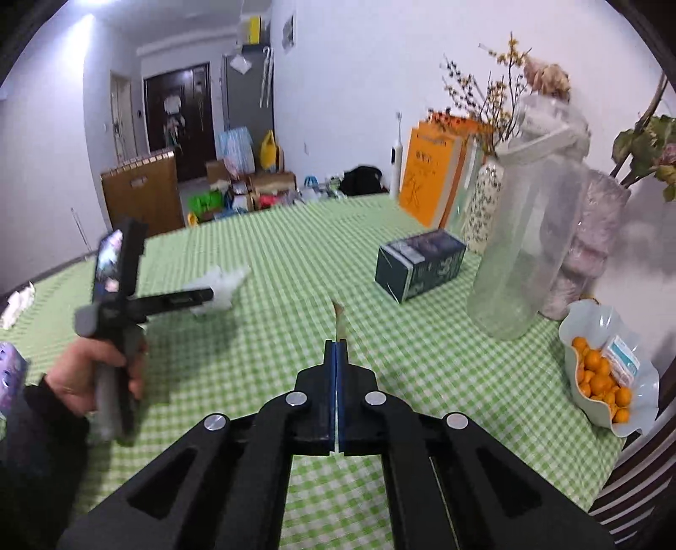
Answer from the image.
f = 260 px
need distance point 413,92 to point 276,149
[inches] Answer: 80.6
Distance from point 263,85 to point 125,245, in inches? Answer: 111.7
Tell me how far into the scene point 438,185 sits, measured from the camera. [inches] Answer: 19.4
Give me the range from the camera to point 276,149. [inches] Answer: 91.6
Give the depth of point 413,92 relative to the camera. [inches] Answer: 23.9
